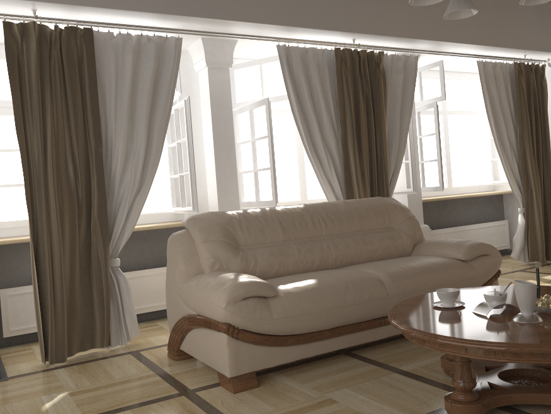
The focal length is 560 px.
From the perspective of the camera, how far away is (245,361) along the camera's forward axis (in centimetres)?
287

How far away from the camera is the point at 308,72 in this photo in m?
4.74

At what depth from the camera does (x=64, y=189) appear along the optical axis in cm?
365

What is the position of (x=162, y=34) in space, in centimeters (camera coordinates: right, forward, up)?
(-89, 437, 136)

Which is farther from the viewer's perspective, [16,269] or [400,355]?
[16,269]

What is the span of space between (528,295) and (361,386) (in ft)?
3.13

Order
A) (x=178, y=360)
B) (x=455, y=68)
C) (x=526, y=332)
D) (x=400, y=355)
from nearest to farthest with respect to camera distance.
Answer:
(x=526, y=332), (x=400, y=355), (x=178, y=360), (x=455, y=68)

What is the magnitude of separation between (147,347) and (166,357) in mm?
339

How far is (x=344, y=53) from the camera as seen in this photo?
4.81 meters

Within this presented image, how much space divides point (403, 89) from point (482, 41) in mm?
1032

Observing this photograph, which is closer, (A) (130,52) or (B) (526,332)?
(B) (526,332)

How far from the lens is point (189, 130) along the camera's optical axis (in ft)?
14.2

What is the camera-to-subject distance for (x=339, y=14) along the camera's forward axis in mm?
4663

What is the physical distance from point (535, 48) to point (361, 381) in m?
4.68

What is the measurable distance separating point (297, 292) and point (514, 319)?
1.14 meters

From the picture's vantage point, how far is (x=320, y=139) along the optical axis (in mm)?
4727

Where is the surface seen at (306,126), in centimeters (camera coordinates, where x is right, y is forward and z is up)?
(27, 470, 67)

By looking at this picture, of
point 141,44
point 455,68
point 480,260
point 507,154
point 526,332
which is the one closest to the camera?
point 526,332

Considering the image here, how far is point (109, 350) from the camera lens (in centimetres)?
384

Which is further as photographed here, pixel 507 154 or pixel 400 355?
pixel 507 154

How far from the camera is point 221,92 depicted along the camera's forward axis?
470 cm

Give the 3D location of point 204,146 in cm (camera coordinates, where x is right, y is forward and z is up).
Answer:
(-62, 482, 52)

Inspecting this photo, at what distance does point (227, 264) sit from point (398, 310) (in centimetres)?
115
